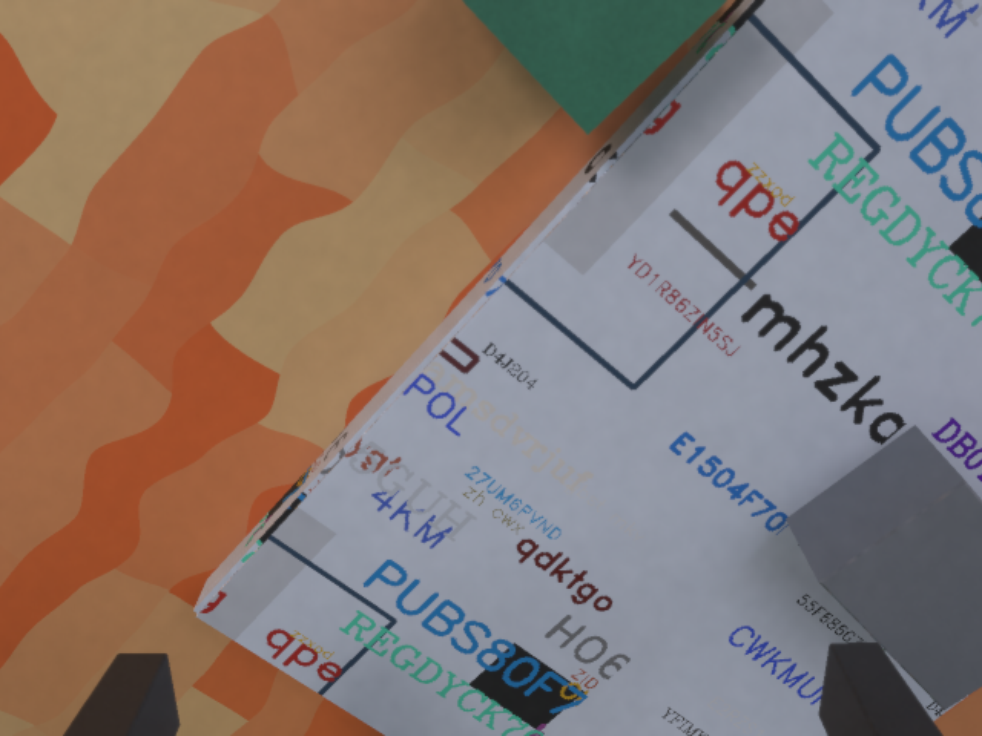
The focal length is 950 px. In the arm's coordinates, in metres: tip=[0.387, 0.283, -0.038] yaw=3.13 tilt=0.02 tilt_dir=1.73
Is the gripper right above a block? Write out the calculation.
Block: pixel (930, 571)
Where the gripper would land: (497, 500)
Error right in the image ~ 0.071 m
Error up in the image ~ -0.002 m
Image right, in the arm's axes = (cos(yaw), sin(yaw)) = (cos(3.13), sin(3.13)) = (-1.000, 0.012)
Image up, in the arm's axes = (-sin(yaw), cos(yaw)) = (-0.012, -1.000)
Move = error right * image right + error up * image up = 0.071 * (-1.000, 0.012) + (-0.002) * (-0.012, -1.000) = (-0.071, 0.003) m
Goal = tip + move = (0.387, 0.283) + (-0.071, 0.003) = (0.316, 0.286) m
Distance to move = sqrt((-0.071)**2 + 0.003**2) = 0.071 m
Lined up (within 0.02 m)? 0.071 >= 0.02, so no
